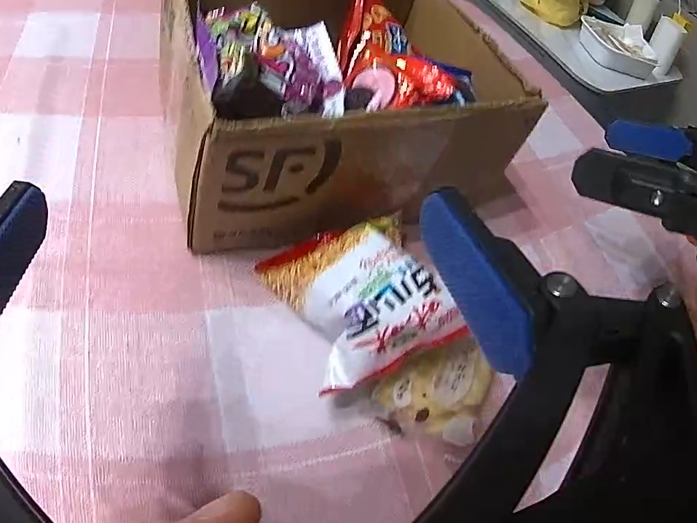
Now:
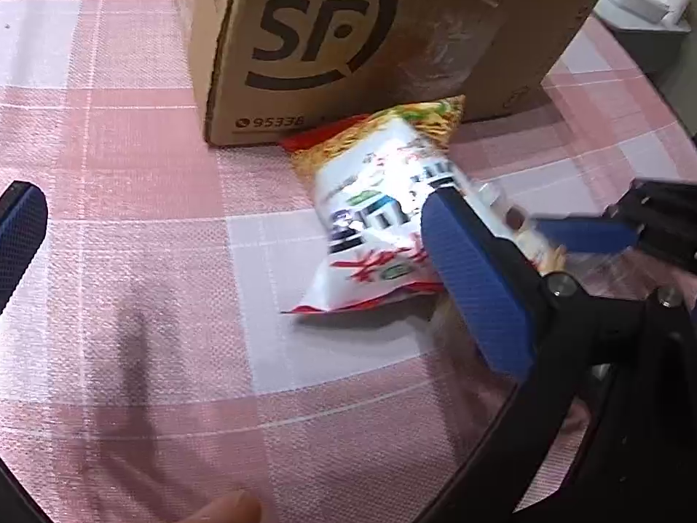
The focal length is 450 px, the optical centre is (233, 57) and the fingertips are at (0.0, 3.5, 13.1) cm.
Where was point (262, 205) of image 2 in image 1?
[237, 302]
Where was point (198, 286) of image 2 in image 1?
[183, 366]
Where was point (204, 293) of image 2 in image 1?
[188, 371]
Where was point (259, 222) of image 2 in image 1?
[234, 315]
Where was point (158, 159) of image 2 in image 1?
[149, 264]
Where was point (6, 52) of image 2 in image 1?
[17, 165]
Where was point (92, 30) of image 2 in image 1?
[92, 146]
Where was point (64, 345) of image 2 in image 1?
[73, 411]
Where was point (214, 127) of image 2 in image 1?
[195, 239]
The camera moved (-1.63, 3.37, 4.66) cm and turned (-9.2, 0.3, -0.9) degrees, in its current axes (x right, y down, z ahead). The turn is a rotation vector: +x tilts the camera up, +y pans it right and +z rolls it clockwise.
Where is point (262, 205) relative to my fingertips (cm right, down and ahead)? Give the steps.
Match in image 1: (237, 302)
Lens distortion: noticeable, but triangulation still works here
With the camera's turn undone = (237, 302) rotated by (9.2, -0.3, 0.9) degrees = (231, 215)
Parallax in x = 231 − 262 = -31 px
Pixels from centre = 231 − 233 = -2 px
Depth = (focal length × move right − pixels from centre × move ahead) ÷ parallax = (450 × (-1.63) − (-2) × 4.66) ÷ (-31) = (-733.5 − (-9.32)) ÷ (-31) = -724.18 ÷ (-31) = 23.4 cm
Right of the camera ≈ 1.6 cm
Down from the camera ≈ 8.0 cm
From the fingertips = (right, down, depth) − fingertips = (1.6, 8.0, 23.4) − (0.0, 3.5, 13.1) = (1.6, 4.5, 10.3) cm
Between the fingers? no
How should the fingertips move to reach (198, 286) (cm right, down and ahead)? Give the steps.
Match in image 1: (183, 366)
Lens distortion: too large to triangulate
Depth ≈ 18.6 cm
Right of the camera ≈ -1.6 cm
Down from the camera ≈ 10.5 cm
From the fingertips = (right, down, depth) − fingertips = (-1.6, 10.5, 18.6) − (0.0, 3.5, 13.1) = (-1.6, 7.0, 5.5) cm
Between the fingers? no
